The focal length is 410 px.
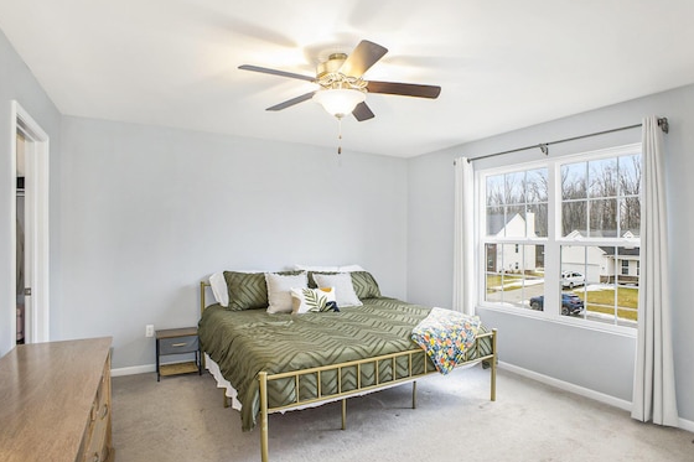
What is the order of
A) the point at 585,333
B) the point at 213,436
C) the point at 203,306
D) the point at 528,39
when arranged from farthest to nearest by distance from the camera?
the point at 203,306
the point at 585,333
the point at 213,436
the point at 528,39

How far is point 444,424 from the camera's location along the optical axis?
2935 mm

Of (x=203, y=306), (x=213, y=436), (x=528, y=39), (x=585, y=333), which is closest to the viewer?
(x=528, y=39)

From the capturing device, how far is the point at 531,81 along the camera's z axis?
9.28ft

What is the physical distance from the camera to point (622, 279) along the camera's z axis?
329 centimetres

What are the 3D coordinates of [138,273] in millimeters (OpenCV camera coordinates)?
(-1998, 407, 4041)

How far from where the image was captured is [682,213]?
2854 millimetres

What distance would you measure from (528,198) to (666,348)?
5.81 feet

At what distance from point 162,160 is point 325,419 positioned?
9.47 ft

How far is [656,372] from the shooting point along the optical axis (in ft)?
9.33

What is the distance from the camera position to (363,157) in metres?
5.27

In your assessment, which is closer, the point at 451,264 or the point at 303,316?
the point at 303,316

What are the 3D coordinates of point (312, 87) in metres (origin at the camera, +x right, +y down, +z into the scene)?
(-0.24, -1.05, 3.04)

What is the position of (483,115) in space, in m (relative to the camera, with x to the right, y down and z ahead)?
(1.21, -1.01, 3.62)

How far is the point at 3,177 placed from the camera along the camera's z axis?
220 centimetres

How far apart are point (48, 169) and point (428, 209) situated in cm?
384

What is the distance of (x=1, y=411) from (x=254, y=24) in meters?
1.93

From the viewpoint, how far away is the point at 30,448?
3.84 feet

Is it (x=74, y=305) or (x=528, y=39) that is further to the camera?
(x=74, y=305)

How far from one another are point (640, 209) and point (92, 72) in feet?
13.5

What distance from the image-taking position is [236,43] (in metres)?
2.35

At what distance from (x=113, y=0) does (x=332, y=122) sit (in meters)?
2.17

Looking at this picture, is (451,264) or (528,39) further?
(451,264)
